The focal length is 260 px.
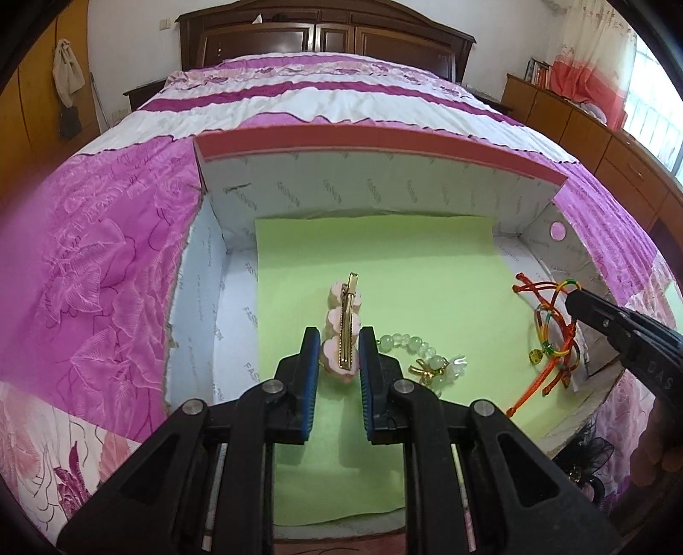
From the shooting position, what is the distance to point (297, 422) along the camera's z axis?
67mm

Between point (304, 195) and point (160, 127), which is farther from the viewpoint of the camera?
point (160, 127)

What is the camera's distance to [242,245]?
0.170 metres

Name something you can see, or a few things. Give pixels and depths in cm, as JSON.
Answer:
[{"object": "open box", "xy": [376, 143], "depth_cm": 12.6}, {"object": "green sheet", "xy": [427, 265], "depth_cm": 17.8}, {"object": "bed", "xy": [120, 239], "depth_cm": 15.7}]

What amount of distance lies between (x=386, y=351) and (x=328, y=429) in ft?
0.168

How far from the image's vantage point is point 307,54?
3.322 feet

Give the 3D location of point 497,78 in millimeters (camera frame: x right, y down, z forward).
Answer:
(1333, -1620, 1418)

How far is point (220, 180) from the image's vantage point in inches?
4.97

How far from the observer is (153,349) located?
117mm

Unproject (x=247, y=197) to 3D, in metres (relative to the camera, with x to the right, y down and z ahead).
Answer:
(-0.052, -0.044, 0.141)

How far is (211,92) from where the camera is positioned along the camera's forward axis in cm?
62.2

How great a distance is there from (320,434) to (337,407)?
0.63 inches

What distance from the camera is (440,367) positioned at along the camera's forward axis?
0.126 m

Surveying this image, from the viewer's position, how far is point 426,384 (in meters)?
0.121

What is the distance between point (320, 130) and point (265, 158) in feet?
0.103

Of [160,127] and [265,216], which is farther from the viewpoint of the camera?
[160,127]

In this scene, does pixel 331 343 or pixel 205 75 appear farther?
pixel 205 75

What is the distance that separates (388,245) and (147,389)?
0.572 feet
